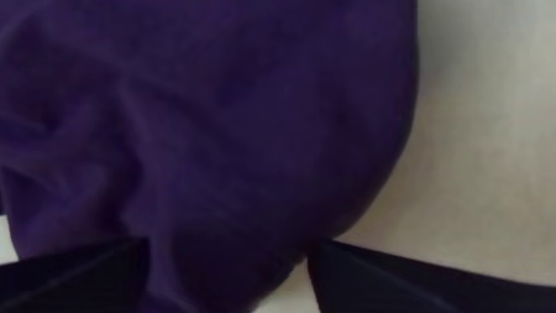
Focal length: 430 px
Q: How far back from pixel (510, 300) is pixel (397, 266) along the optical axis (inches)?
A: 0.8 inches
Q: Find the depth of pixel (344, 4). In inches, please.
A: 5.2 inches
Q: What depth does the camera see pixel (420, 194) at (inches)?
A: 5.6 inches
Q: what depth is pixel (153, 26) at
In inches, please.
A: 5.5 inches
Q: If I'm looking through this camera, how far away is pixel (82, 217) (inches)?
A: 6.0 inches
